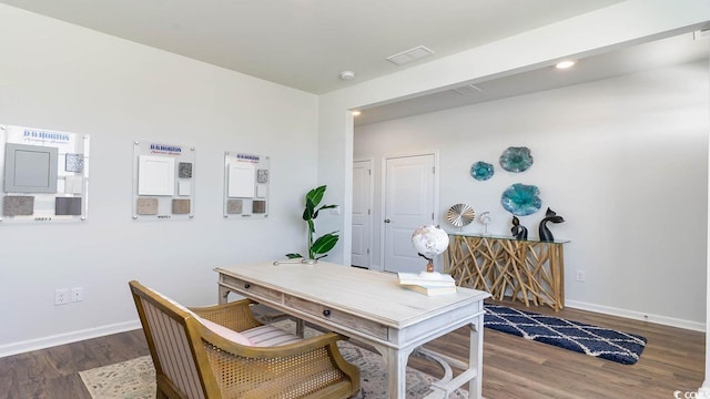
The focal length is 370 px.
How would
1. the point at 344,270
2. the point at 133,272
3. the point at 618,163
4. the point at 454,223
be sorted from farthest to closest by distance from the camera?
the point at 454,223 → the point at 618,163 → the point at 133,272 → the point at 344,270

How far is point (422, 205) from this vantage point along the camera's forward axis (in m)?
5.48

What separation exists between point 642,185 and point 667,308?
121 centimetres

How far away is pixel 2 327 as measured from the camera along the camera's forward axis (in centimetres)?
262

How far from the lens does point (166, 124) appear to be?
336 cm

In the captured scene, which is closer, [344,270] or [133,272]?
[344,270]

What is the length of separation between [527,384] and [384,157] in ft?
13.7

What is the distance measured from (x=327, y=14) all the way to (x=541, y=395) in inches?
113

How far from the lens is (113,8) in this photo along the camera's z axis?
2.62 metres

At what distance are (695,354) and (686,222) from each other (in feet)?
4.20

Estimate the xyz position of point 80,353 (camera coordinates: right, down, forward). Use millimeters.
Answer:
(-2001, 1120, 2691)

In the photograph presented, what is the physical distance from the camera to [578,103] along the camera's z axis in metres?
4.11

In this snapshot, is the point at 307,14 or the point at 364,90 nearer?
the point at 307,14

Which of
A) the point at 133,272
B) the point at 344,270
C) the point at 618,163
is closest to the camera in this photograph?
the point at 344,270

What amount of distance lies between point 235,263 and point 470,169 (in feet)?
10.5

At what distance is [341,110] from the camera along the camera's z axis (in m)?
4.37

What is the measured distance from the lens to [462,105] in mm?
5031

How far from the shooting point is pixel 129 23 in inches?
112

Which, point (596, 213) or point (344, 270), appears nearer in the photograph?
point (344, 270)

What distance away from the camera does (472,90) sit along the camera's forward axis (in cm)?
430

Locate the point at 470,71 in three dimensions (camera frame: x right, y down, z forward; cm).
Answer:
(101, -112, 321)

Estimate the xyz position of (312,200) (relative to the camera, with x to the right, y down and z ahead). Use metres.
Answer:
(-0.48, 0.01, 4.16)

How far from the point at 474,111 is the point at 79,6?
425cm
